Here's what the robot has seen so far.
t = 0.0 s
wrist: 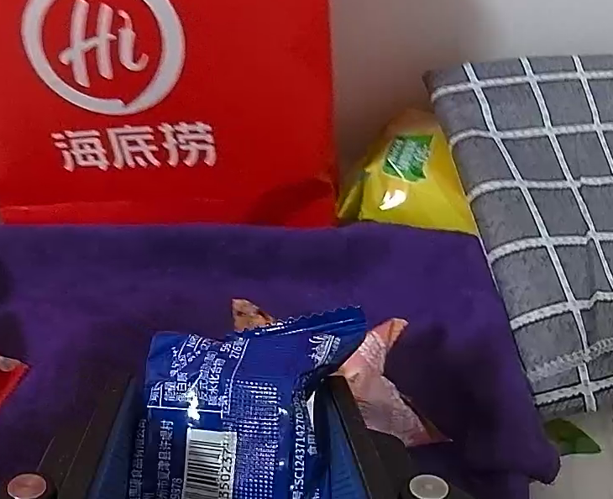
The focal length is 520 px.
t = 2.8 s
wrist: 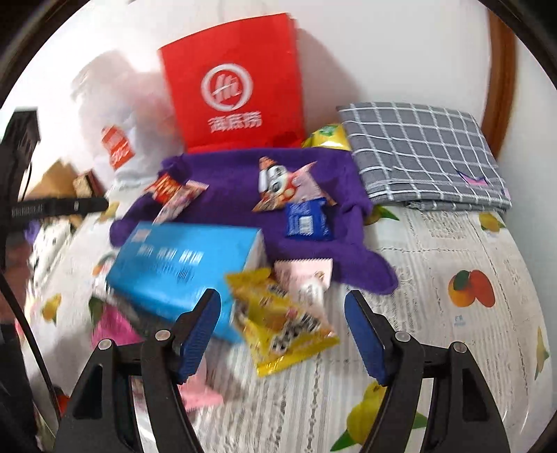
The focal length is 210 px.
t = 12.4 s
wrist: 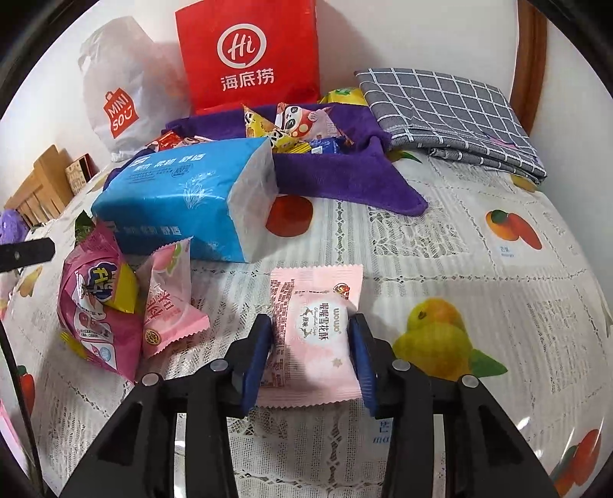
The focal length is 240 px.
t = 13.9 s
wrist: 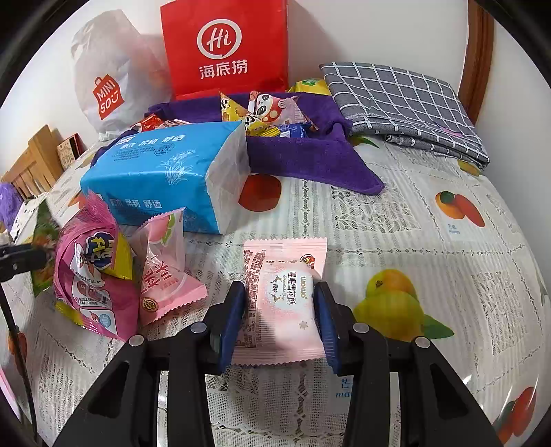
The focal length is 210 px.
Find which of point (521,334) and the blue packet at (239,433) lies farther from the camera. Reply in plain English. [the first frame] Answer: It would be point (521,334).
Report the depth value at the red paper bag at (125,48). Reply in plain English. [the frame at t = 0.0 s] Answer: The red paper bag at (125,48) sits about 22.8 centimetres away.
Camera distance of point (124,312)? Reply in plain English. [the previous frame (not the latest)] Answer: 9.9 centimetres or so.
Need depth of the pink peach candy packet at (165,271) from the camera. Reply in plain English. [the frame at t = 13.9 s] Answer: 10.8 centimetres.
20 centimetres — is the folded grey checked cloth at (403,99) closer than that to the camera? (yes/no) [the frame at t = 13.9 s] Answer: no
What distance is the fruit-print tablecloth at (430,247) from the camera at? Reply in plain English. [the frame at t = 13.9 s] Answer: It's roughly 14.4 centimetres from the lens.
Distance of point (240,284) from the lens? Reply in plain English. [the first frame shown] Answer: Depth: 30.5 centimetres.
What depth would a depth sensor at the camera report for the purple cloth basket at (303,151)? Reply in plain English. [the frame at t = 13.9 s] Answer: The purple cloth basket at (303,151) sits about 18.3 centimetres away.
